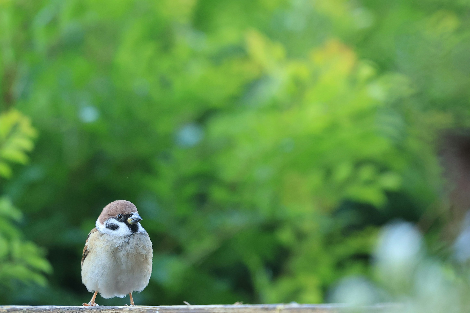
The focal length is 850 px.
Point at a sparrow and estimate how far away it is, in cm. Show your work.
Location: (116, 254)
Endpoints: (110, 297), (125, 201)
Size in pixels = sqrt((125 - 110)^2 + (297 - 201)^2) = 97 px
True size ≈ 9.0 cm
Depth = focal length * true size / size in pixels = 850 * 9.0 / 97 = 78.9 cm
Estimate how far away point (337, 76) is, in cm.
106.8
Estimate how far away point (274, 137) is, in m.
1.07
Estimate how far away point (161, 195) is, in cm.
111.4
